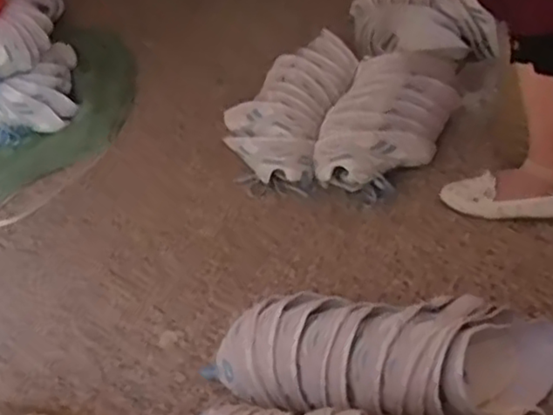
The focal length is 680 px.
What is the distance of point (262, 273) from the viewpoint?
119.3 cm

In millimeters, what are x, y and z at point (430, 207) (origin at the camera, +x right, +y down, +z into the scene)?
(285, 1, 1250)

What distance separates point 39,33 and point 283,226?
76.3cm

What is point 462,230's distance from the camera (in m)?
1.19

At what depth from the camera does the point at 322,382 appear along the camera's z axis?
90.7 centimetres

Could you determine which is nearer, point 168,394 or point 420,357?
point 420,357

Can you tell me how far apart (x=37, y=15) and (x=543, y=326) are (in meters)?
1.27

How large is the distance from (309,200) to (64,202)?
1.715 feet

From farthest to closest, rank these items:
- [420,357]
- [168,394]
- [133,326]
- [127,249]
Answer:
[127,249] > [133,326] > [168,394] > [420,357]

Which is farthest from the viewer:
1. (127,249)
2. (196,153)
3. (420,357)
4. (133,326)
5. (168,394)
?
(196,153)

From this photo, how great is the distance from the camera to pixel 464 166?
133.7 centimetres

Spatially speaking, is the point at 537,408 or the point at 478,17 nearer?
the point at 537,408

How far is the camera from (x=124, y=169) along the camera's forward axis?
1475mm

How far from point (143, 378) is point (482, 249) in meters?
0.60

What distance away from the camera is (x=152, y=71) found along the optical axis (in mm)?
1738

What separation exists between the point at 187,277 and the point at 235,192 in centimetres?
22.4

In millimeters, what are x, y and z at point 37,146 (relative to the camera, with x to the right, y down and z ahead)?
(-561, -142, 1584)

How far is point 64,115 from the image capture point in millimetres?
1619

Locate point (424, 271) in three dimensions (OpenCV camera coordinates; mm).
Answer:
(250, 108, 1143)

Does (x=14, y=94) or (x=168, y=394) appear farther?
(x=14, y=94)

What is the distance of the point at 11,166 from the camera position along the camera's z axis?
1.54m

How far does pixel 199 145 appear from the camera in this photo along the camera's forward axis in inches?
58.36

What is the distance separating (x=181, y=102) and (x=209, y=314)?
2.158 ft
